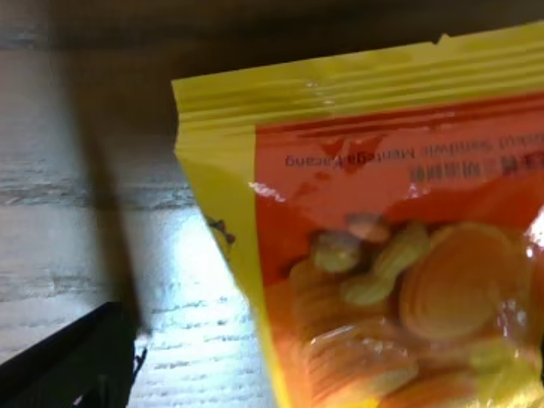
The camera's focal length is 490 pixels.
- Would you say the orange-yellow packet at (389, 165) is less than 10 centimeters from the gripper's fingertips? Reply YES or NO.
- YES
